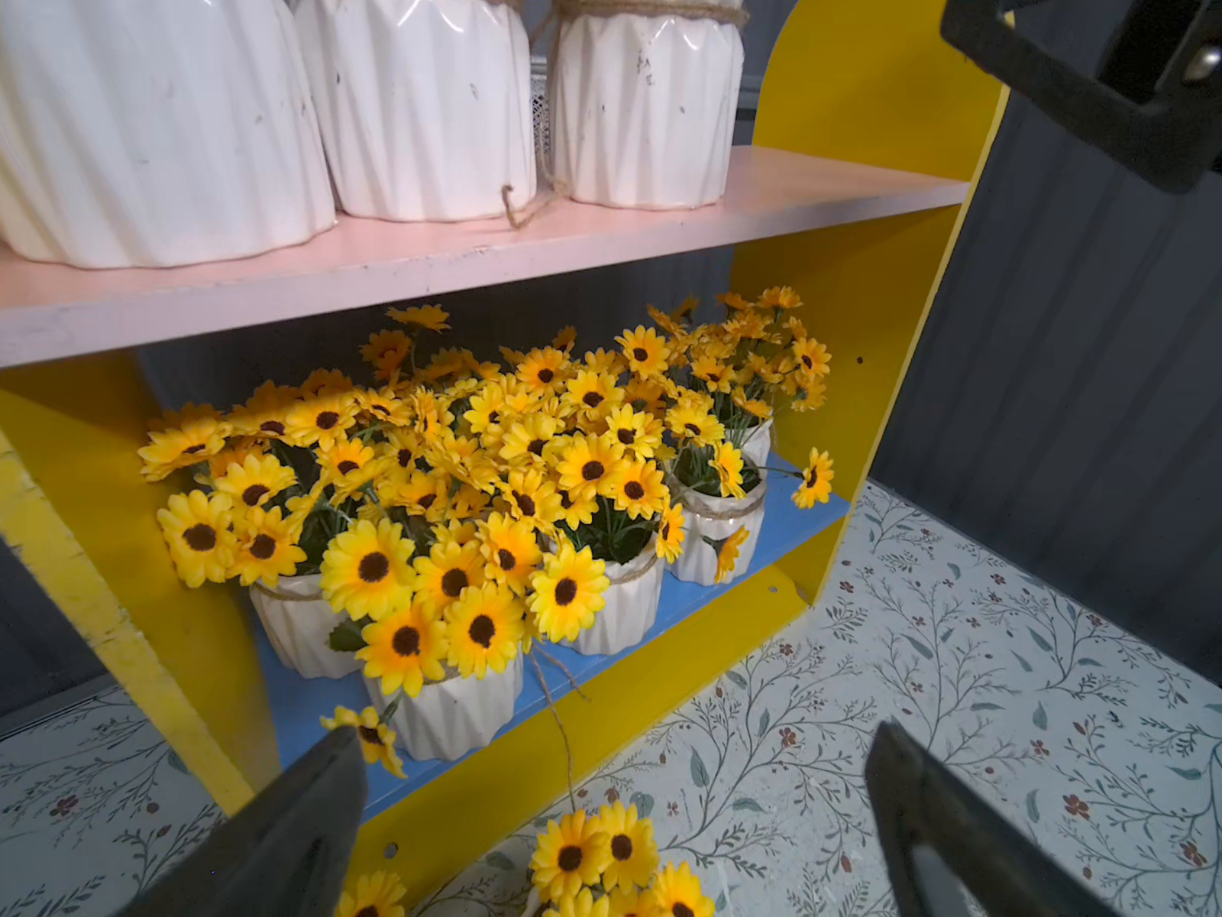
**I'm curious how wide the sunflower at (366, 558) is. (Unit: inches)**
Around 1.4 in.

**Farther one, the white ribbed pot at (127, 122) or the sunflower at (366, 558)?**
The sunflower.

